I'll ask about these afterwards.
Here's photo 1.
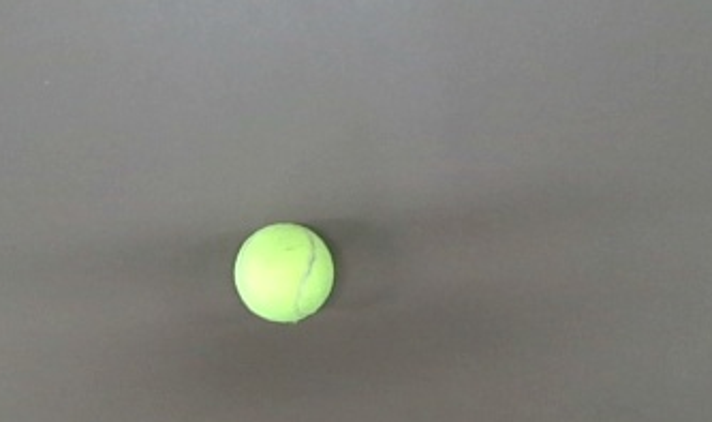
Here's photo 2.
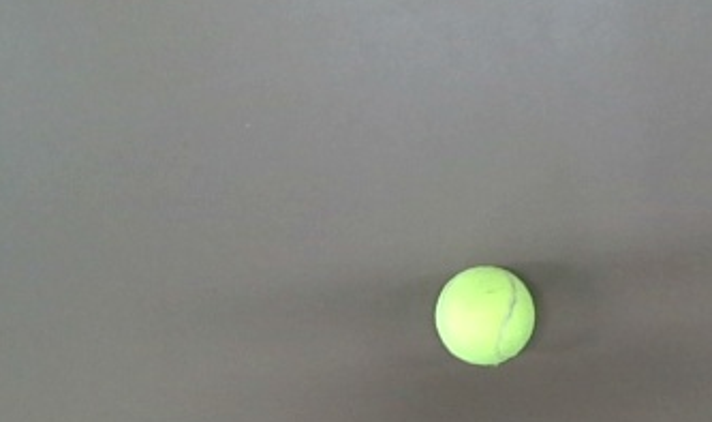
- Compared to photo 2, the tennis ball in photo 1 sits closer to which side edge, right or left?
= left
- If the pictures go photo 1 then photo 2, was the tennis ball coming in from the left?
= yes
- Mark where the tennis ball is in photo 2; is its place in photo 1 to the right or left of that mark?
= left
